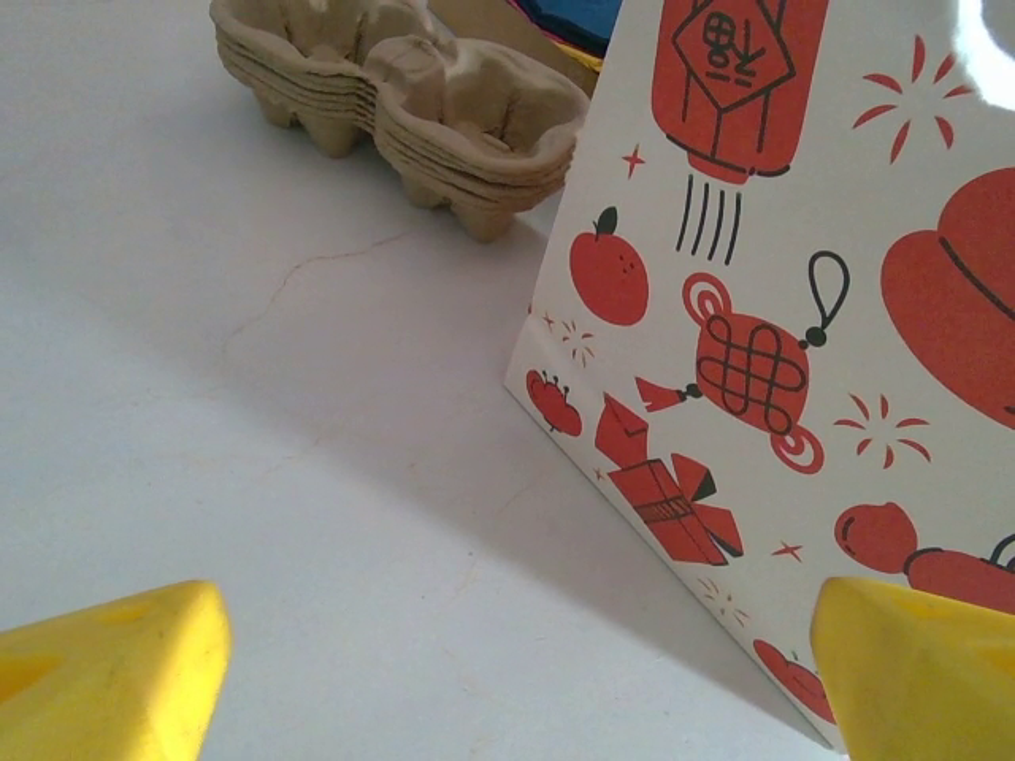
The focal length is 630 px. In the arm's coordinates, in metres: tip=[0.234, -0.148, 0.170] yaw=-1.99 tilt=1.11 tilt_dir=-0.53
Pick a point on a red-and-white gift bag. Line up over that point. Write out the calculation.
Red-and-white gift bag: pixel (766, 349)
Spot straight below the gripper: (417, 744)
Error right in the picture ≈ 0.076 m
Error up in the picture ≈ 0.082 m
Picture right, in the arm's axes = (cos(yaw), sin(yaw)) = (cos(-1.99), sin(-1.99)) = (-0.407, -0.913)
Picture up, in the arm's axes = (-sin(yaw), cos(yaw)) = (0.913, -0.407)
Move = error right × picture right + error up × picture up = 0.076 × (-0.407, -0.913) + 0.082 × (0.913, -0.407) = (0.044, -0.103) m
Goal = tip + move = (0.234, -0.148) + (0.044, -0.103) = (0.278, -0.251) m
Length of the move = √(0.044² + (-0.103)²) = 0.112 m
Lined up to begin with (within 0.02 m)? 0.112 ≥ 0.02, so no
